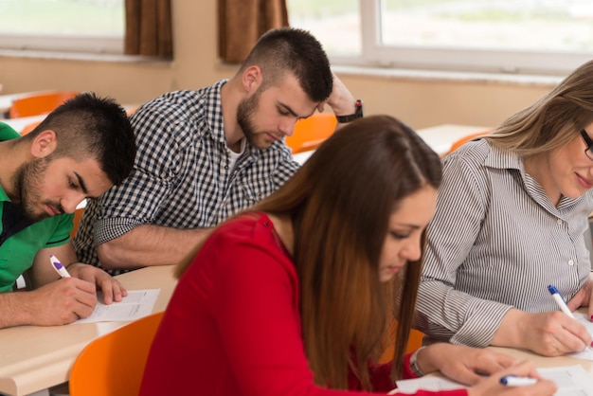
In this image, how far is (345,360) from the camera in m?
1.56

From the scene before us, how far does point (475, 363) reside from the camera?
1.64 meters

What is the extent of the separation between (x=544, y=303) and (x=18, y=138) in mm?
1379

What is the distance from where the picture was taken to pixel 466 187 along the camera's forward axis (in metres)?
2.04

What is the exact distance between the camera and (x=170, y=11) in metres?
5.79

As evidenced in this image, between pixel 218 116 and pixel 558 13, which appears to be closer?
pixel 218 116

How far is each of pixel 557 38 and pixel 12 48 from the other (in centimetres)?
451

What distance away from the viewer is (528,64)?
4.56 meters

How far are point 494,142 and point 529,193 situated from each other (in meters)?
0.15

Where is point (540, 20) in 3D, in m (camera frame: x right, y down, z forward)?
(1.26, -0.92, 4.52)

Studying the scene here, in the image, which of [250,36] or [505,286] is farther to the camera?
[250,36]

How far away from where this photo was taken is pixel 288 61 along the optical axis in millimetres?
2803

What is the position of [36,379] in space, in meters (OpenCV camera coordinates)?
(-0.52, 0.37, 1.76)

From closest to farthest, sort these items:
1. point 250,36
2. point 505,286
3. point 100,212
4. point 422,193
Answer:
1. point 422,193
2. point 505,286
3. point 100,212
4. point 250,36

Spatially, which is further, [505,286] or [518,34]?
[518,34]

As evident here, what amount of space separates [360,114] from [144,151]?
1080mm

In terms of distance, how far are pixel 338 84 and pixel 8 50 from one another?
450 centimetres

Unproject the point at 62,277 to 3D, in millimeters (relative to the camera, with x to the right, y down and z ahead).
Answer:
(-624, 211, 2326)

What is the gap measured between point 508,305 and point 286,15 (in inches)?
139

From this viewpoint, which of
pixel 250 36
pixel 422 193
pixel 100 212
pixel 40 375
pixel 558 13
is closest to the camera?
pixel 422 193

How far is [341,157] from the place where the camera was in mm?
1407

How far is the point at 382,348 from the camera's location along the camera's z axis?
170 centimetres

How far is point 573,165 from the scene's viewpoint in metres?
2.02
